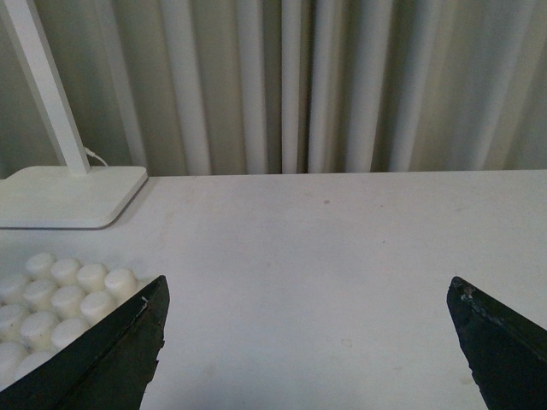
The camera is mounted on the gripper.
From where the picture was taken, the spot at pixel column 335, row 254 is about 40 cm away.
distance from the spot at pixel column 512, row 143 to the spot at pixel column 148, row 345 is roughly 74 cm
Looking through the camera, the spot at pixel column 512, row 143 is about 63 cm away.
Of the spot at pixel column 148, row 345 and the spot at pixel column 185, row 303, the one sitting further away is the spot at pixel column 185, row 303.
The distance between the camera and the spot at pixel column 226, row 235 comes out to 43 cm.
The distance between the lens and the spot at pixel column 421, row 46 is 50 cm.
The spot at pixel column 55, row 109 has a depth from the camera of 48 cm.
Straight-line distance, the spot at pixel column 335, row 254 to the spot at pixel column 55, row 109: 44 cm.
